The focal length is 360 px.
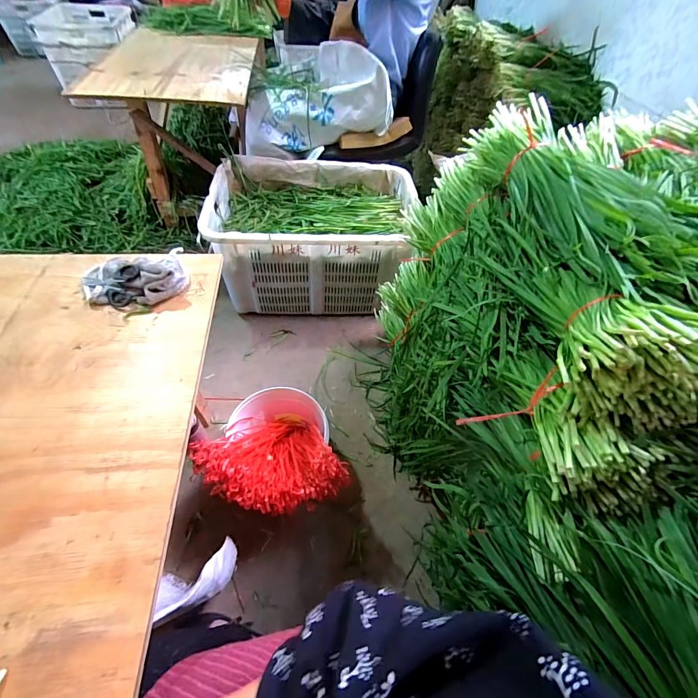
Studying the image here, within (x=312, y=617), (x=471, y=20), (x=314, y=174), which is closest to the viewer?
(x=312, y=617)

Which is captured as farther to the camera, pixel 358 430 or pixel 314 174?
pixel 314 174

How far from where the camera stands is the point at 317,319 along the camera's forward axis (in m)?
1.360

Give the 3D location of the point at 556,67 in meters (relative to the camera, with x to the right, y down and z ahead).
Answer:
(0.804, -1.095, 1.391)

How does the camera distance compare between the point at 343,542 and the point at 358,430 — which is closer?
the point at 343,542

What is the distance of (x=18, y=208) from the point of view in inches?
62.41

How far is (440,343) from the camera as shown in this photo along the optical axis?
712 millimetres

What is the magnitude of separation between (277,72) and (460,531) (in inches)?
67.05

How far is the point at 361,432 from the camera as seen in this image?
3.471 feet

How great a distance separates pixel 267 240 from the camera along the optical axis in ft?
3.465

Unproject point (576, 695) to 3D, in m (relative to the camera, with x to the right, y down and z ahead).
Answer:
(0.094, 0.144, 0.148)

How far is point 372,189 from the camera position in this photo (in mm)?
1402

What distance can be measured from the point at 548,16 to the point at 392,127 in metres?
1.133

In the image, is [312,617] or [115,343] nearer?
[312,617]

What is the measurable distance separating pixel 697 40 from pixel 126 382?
174.9cm

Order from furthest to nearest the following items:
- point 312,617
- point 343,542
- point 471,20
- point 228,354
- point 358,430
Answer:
point 471,20 → point 228,354 → point 358,430 → point 343,542 → point 312,617

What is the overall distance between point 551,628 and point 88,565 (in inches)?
20.04

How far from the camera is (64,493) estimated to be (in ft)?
1.362

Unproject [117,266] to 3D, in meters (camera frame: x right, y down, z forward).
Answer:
(-0.407, -0.145, 0.629)

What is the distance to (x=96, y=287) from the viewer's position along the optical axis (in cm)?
61.8

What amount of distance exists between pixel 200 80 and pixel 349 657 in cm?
142.0

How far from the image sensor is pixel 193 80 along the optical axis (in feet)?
3.550

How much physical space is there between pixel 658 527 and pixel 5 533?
0.662m
